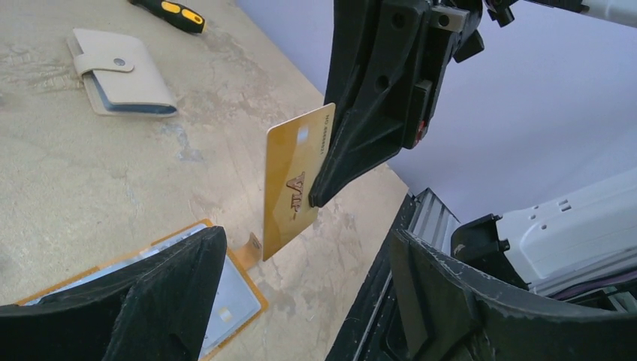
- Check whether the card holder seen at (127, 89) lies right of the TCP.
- no
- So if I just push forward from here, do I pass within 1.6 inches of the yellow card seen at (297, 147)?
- yes
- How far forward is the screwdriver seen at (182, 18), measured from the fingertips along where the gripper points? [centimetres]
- Close to 39.6 centimetres.
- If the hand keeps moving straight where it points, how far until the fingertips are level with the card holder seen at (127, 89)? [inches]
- Looks like 7.9 inches.
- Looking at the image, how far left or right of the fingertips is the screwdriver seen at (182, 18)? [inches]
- 7.6 inches left, roughly.
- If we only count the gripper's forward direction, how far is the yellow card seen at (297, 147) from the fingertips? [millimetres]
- It's 38 millimetres.
